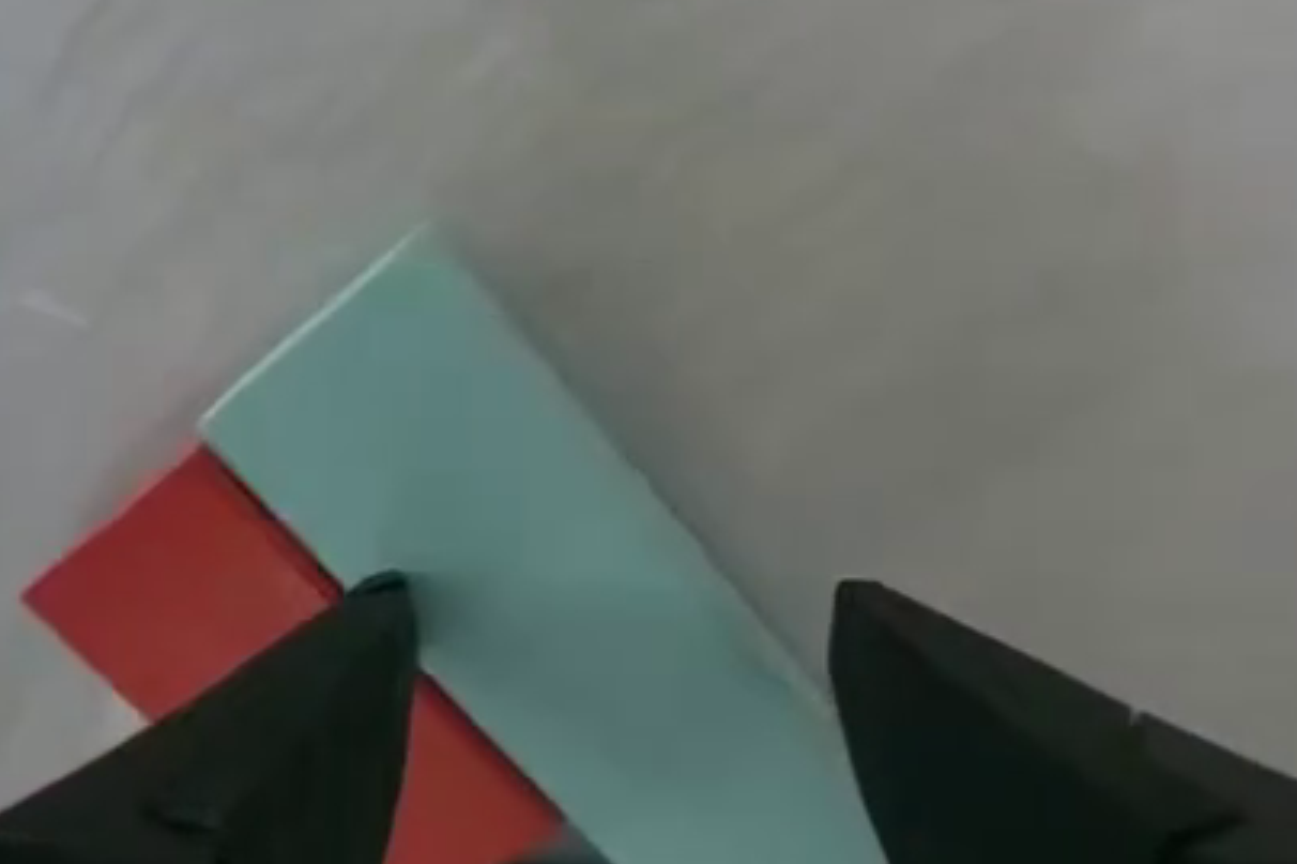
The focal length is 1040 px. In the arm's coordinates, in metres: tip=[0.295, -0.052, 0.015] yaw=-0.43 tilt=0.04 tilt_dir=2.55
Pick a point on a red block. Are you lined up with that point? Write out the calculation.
Red block: at (219, 624)
Going straight down, the gripper lands at: (628, 622)
Error right in the picture ≈ -0.043 m
Error up in the picture ≈ -0.001 m
Picture right, in the arm's axes = (cos(yaw), sin(yaw)) = (cos(-0.43), sin(-0.43)) = (0.909, -0.417)
Picture up, in the arm's axes = (-sin(yaw), cos(yaw)) = (0.417, 0.909)
Move = error right × picture right + error up × picture up = -0.043 × (0.909, -0.417) + (-0.001) × (0.417, 0.909) = (-0.040, 0.017) m
Target = tip + move = (0.295, -0.052) + (-0.040, 0.017) = (0.255, -0.035) m
Distance to move = √((-0.040)² + 0.017²) = 0.043 m
Lined up (within 0.02 m)? 0.043 ≥ 0.02, so no
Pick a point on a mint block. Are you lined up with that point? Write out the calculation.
Mint block: at (557, 624)
Going straight down, the gripper lands at: (628, 622)
Error right in the picture ≈ -0.008 m
Error up in the picture ≈ 0.000 m
Picture right, in the arm's axes = (cos(yaw), sin(yaw)) = (cos(-0.43), sin(-0.43)) = (0.909, -0.417)
Picture up, in the arm's axes = (-sin(yaw), cos(yaw)) = (0.417, 0.909)
Move = error right × picture right + error up × picture up = -0.008 × (0.909, -0.417) + 0.000 × (0.417, 0.909) = (-0.007, 0.003) m
Target = tip + move = (0.295, -0.052) + (-0.007, 0.003) = (0.288, -0.049) m
Distance to move = √((-0.007)² + 0.003²) = 0.008 m
Lined up (within 0.02 m)? 0.008 < 0.02, so yes
